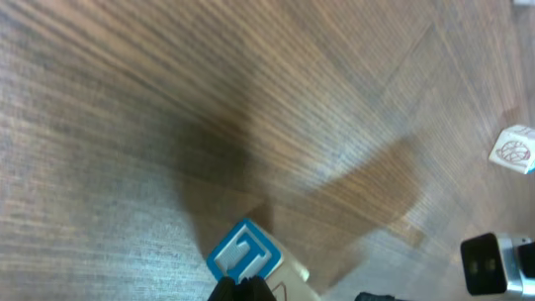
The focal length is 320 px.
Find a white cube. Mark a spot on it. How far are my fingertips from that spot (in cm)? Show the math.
Where the fingertips would meet: pixel (240, 292), depth ≈ 9.5 cm
White cube: pixel (523, 147), depth ≈ 26.5 cm
Ahead = object depth − fingertip depth = 26.5 − 9.5 = 17.0 cm
Right of the fingertips ≈ 23.4 cm
Down from the fingertips ≈ -6.0 cm
Distance = √(ahead² + right² + down²) = √(17.0² + 23.4² + (-6.0)²) = 29.5 cm
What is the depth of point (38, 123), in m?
0.090
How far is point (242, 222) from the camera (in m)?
0.151
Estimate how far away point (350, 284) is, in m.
0.260
